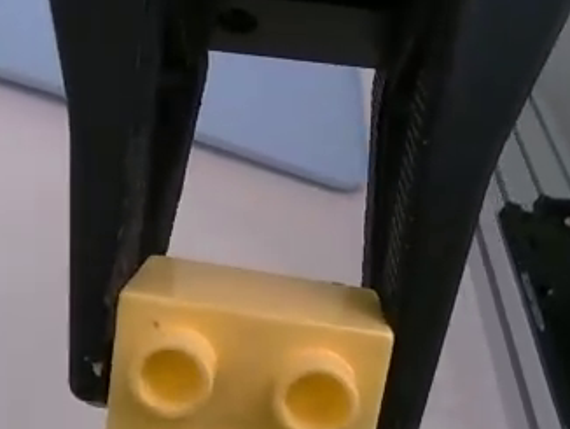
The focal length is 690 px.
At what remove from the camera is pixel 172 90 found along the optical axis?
11.4cm

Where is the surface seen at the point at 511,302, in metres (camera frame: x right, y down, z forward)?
(0.162, 0.064, 0.507)

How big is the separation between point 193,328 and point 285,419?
0.014m

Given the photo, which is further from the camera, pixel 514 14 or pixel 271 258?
pixel 271 258

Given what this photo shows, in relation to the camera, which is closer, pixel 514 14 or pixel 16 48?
pixel 514 14

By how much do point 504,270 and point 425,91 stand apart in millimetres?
476

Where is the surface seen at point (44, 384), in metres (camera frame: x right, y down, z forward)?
(-0.123, 0.087, 0.336)

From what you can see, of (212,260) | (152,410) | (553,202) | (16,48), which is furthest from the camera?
(553,202)

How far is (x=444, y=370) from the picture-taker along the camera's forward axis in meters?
0.460

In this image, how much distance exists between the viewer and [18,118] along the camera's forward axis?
18.52 inches

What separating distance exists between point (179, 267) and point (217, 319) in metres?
0.013

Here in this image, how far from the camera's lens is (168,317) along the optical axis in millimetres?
76

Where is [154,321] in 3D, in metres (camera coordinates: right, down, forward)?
(-0.015, 0.012, 0.076)

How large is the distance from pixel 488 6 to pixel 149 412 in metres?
0.058

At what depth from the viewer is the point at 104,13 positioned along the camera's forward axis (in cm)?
7.6

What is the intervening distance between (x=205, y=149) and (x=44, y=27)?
0.592ft

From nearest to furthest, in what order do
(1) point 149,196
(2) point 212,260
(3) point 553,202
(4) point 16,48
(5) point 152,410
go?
(5) point 152,410 → (1) point 149,196 → (2) point 212,260 → (4) point 16,48 → (3) point 553,202

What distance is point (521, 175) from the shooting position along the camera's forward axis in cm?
64.8

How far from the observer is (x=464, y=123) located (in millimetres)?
78

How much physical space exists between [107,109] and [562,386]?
1.444 ft

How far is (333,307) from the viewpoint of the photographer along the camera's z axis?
0.267ft

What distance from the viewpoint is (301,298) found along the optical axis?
83 millimetres
